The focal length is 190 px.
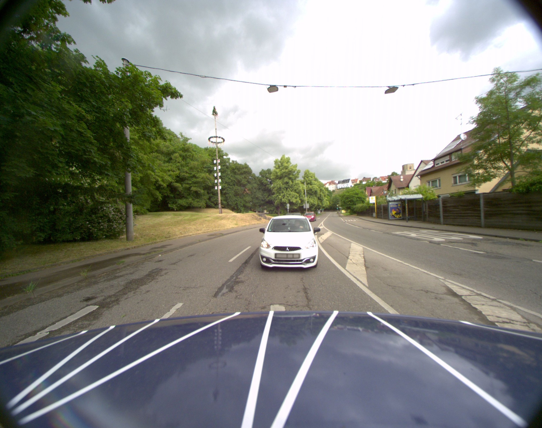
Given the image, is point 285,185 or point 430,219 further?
point 285,185

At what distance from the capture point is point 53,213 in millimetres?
7131

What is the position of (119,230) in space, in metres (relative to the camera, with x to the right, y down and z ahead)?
(-8.65, 0.80, 10.78)

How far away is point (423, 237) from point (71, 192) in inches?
657

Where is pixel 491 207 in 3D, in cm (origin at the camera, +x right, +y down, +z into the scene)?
(1247, -51, 1080)

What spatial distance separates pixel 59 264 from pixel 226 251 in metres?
5.68

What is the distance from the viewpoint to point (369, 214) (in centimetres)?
3715

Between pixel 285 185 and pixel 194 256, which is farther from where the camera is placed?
pixel 285 185

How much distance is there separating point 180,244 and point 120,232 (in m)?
3.26

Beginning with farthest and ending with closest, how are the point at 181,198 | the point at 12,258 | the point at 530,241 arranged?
the point at 181,198 → the point at 530,241 → the point at 12,258

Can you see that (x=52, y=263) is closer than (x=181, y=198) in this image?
Yes

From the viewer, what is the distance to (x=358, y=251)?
7.80m

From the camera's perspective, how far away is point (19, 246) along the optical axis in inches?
231

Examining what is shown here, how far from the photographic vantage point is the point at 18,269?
236 inches

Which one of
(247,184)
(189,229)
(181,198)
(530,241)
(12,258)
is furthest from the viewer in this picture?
(247,184)

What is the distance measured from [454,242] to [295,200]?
34723 mm

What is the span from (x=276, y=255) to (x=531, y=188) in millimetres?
12999

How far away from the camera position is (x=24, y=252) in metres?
6.59

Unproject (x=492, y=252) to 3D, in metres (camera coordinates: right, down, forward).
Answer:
(7.93, 1.31, 6.85)

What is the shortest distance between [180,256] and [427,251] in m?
10.1

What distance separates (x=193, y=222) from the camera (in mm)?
20551

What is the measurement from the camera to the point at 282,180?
45387mm

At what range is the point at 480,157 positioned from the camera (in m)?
11.3
